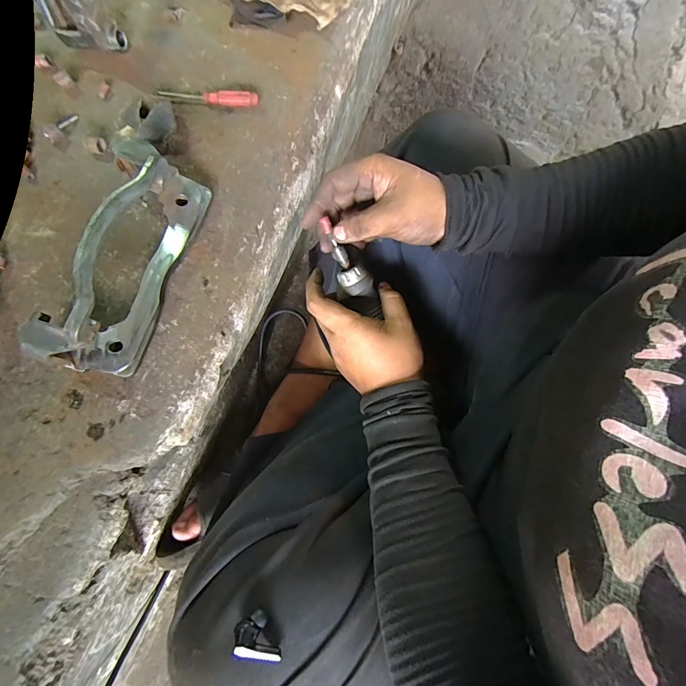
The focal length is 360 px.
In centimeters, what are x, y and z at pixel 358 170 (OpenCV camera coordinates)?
(1.2, -13.3, 28.2)

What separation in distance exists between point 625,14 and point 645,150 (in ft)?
2.312

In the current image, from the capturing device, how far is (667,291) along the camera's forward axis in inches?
6.70

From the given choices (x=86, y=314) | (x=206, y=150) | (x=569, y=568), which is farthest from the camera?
(x=206, y=150)

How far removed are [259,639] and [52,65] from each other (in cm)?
56.1

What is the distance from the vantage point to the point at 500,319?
343 millimetres

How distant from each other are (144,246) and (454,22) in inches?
29.09

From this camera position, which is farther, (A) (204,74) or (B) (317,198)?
(A) (204,74)

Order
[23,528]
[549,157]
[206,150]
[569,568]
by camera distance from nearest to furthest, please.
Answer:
1. [569,568]
2. [23,528]
3. [206,150]
4. [549,157]

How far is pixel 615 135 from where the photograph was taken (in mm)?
624

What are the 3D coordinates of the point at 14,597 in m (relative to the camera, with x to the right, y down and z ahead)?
(-0.255, 0.197, 0.283)

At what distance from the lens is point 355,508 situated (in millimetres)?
301

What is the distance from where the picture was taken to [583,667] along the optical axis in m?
0.140

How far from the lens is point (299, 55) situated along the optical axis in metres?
0.384

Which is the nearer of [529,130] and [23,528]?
[23,528]

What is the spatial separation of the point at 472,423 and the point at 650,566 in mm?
208

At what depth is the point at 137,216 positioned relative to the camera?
34.4 cm

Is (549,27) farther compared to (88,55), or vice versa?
(549,27)

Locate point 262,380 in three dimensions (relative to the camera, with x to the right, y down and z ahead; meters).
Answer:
(-0.120, 0.055, 0.542)

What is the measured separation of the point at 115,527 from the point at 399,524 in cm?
24.4

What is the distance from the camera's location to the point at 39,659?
0.933ft

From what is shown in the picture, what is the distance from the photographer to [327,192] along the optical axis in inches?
11.43

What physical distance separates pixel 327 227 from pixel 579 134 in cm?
59.0
